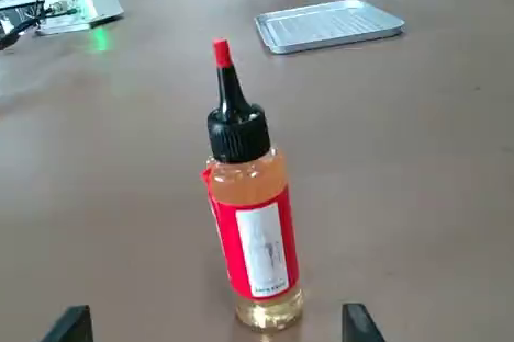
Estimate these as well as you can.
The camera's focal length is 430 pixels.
Which way must you shift to be aligned with the oil at pixel column 254, row 227: left or right? Confirmed: right.
The oil at pixel column 254, row 227: how far in front of the fingers, along the direction the hand points? 1.2 cm forward.
